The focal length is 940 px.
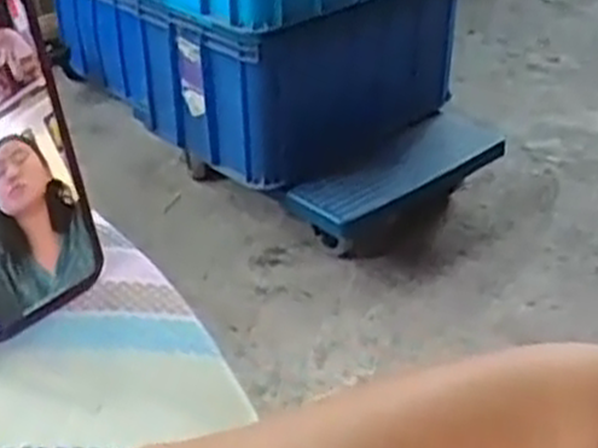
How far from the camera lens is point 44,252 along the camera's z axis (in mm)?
436

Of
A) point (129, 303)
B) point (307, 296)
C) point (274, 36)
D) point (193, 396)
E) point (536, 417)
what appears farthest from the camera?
point (307, 296)

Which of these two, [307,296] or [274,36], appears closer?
[274,36]

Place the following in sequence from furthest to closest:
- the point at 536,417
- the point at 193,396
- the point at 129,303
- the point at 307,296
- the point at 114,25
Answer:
the point at 114,25
the point at 307,296
the point at 129,303
the point at 193,396
the point at 536,417

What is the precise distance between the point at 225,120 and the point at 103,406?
4.677ft

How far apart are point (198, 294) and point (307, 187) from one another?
29.8 centimetres

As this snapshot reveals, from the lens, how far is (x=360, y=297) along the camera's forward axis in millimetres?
1809

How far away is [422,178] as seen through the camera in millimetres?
2023

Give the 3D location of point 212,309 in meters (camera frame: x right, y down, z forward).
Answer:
(-0.165, 0.162, 1.776)

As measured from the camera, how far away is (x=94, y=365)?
40.8 centimetres

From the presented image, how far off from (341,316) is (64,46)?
1.281 metres

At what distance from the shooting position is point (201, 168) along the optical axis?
208.9 cm

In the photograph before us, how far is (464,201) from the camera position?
2.078 meters

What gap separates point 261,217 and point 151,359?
1566 millimetres

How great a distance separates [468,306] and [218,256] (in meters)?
0.505

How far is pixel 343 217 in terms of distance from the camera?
1.860 metres

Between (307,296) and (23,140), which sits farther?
(307,296)

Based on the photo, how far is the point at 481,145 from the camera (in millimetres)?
2123

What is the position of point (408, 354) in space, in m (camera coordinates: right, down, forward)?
(0.198, 0.234, 1.701)

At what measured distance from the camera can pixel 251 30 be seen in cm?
160.8

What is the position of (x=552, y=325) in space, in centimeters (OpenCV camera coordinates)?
(48.4, 19.3, 180.8)

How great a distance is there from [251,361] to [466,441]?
4.364ft

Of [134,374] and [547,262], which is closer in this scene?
[134,374]
